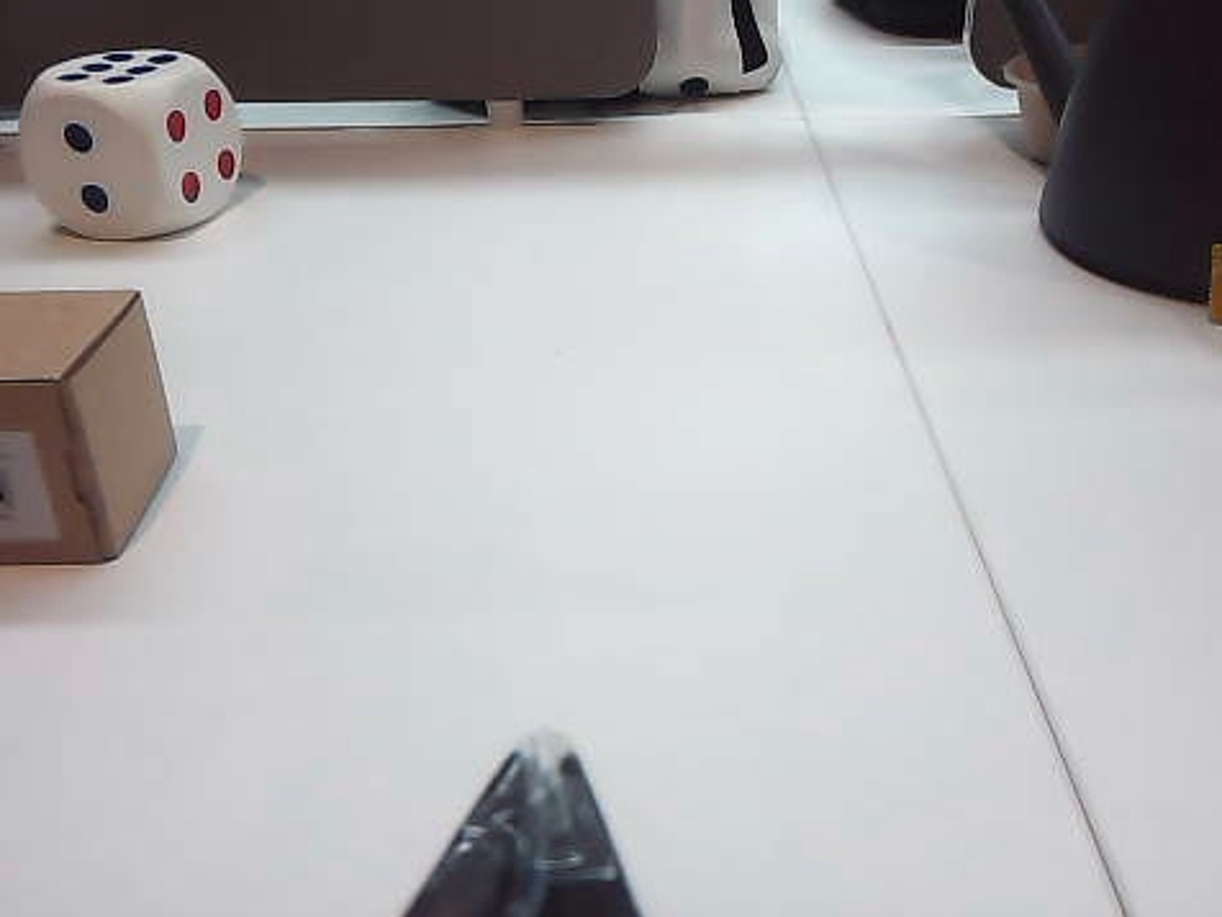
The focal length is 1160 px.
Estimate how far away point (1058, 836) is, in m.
0.280
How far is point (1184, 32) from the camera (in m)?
0.519
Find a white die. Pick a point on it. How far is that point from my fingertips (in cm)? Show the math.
Where the fingertips would meet: at (542, 757), depth ≈ 9.6 cm
White die: at (132, 137), depth ≈ 58.5 cm
Forward = object depth - fingertip depth = 58.5 - 9.6 = 48.9 cm
Right of the fingertips ≈ -25.0 cm
Down from the fingertips ≈ -11.9 cm
Distance = √(forward² + right² + down²) = √(48.9² + (-25.0)² + (-11.9)²) = 56.2 cm
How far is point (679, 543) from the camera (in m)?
0.381
